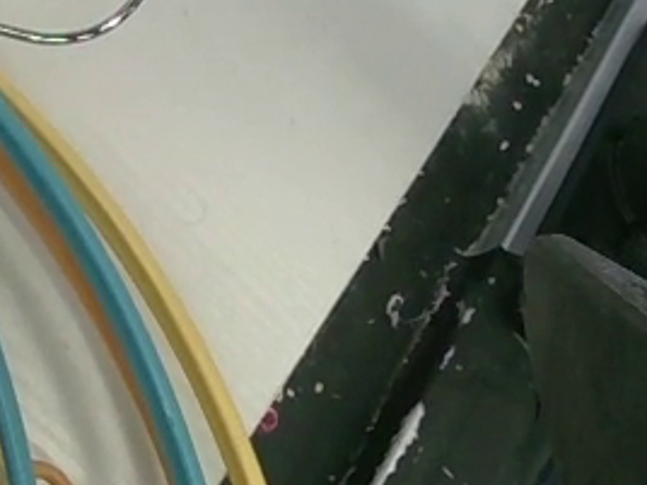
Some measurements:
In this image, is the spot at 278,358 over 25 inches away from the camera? No.
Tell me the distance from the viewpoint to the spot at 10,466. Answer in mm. Looks like 252 millimetres.
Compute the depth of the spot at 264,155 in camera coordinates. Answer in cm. Its depth is about 36.9 centimetres.
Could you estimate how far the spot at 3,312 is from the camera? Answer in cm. The camera is 30.3 centimetres from the spot at 3,312.
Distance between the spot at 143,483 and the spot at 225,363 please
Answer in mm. Just about 47 millimetres.
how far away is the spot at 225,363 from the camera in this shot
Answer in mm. The camera is 341 millimetres from the spot at 225,363.
